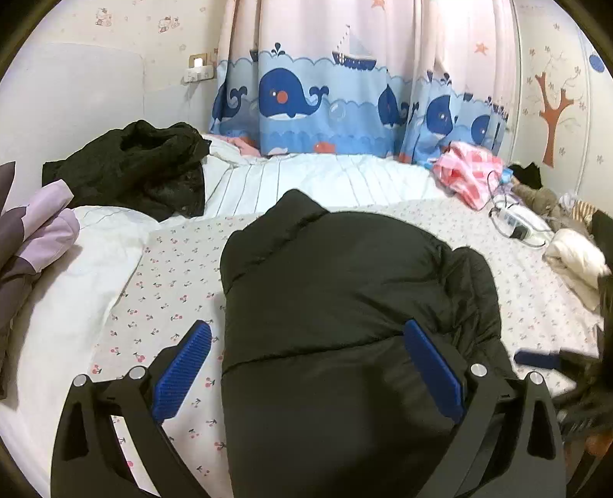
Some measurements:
the crumpled black garment at (x=133, y=171) distance to camera (centimeters)	43
the point at (x=332, y=178) camera depth (centimeters)	76
depth to the point at (x=369, y=104) (centimeters)	88
pink checked cloth pixel	(x=468, y=175)
whale curtain position in the image	(x=306, y=94)
